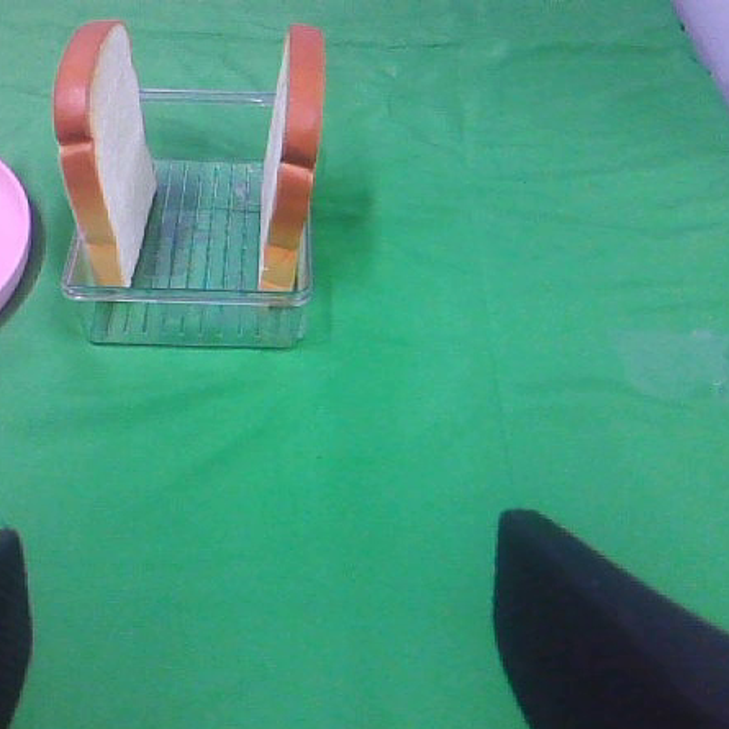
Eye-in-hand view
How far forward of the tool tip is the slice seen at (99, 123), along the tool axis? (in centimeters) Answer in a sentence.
Ignoring sideways offset, the slice seen at (99, 123) is ahead of the fingertips along the gripper's pointing direction by 32.9 cm.

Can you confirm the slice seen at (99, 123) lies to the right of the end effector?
Nope.

